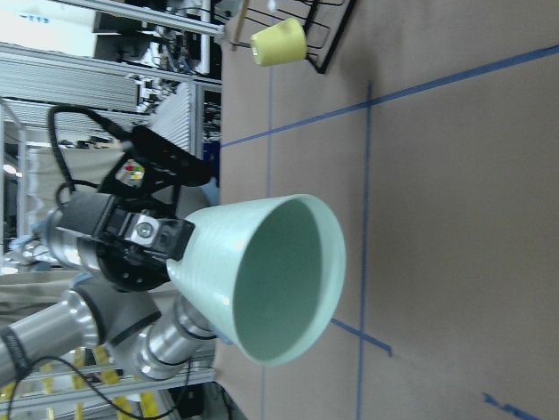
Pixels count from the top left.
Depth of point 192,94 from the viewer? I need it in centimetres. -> 198 centimetres
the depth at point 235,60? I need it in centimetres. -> 129 centimetres
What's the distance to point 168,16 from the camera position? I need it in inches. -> 51 inches
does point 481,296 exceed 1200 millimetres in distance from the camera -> Nope
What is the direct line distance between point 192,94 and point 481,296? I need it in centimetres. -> 175 centimetres
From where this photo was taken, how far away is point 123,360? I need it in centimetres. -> 63 centimetres
